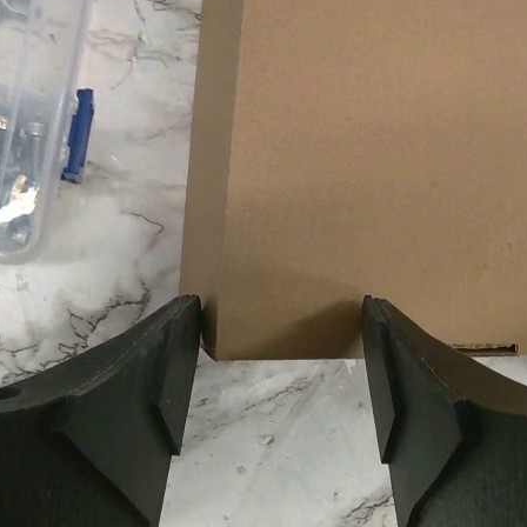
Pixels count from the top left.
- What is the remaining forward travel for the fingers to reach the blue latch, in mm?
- 36 mm
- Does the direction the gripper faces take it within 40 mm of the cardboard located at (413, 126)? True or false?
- false
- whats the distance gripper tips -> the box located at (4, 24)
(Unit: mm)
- 141 mm
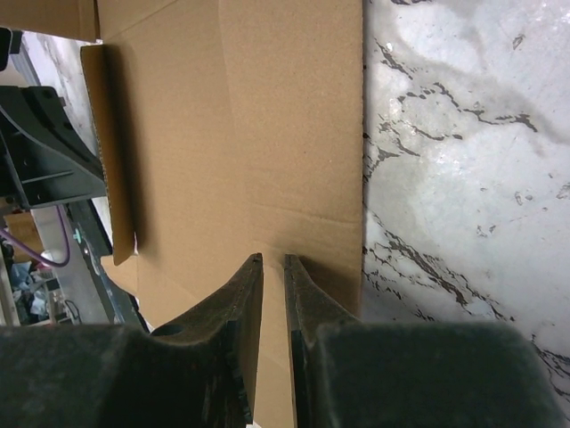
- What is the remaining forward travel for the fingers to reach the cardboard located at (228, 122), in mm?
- 62 mm
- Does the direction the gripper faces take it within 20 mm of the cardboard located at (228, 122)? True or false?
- false
